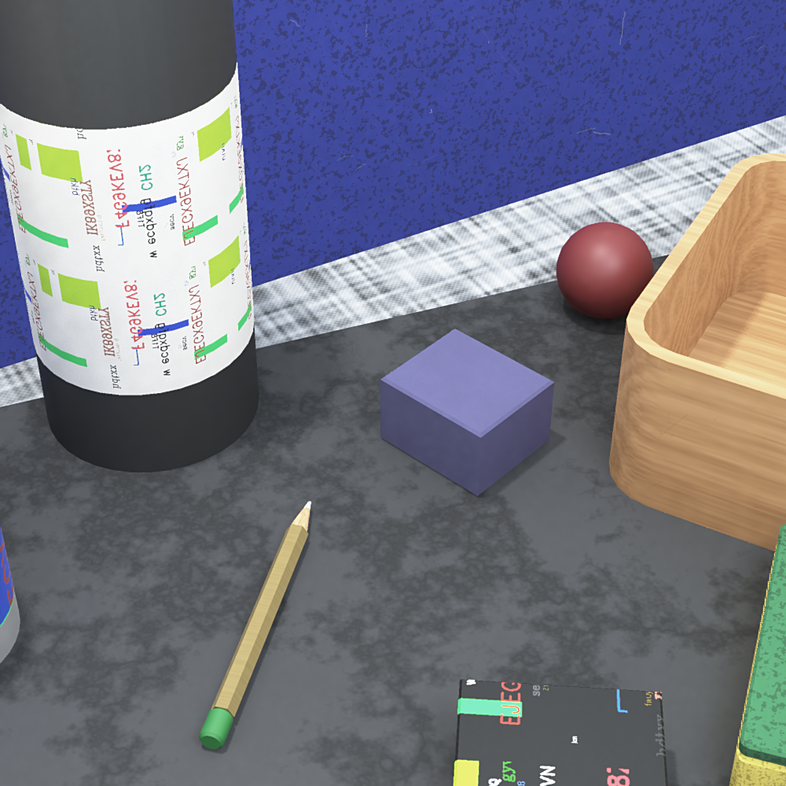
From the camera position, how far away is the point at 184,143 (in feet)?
1.764

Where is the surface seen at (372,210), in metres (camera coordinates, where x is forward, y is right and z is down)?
(1.166, -0.015, -0.136)

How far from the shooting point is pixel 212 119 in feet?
1.783

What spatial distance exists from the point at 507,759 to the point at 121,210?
227 mm

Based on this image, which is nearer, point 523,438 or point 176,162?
point 176,162

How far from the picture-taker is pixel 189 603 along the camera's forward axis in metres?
0.568

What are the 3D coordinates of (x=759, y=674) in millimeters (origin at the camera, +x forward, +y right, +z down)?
(505, 118, 91)

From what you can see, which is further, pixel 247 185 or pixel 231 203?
pixel 247 185

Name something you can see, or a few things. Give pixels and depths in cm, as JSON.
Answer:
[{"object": "block", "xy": [466, 410], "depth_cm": 60.2}, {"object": "pencil", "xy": [255, 634], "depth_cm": 54.5}]

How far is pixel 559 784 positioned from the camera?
0.473 m

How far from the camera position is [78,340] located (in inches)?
22.99

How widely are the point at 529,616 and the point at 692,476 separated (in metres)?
0.084

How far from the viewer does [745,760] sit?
48.8cm

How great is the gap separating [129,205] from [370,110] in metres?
0.590

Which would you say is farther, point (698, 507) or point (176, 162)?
point (698, 507)

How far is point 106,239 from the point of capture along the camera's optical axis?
21.69 inches

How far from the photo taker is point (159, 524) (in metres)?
0.599
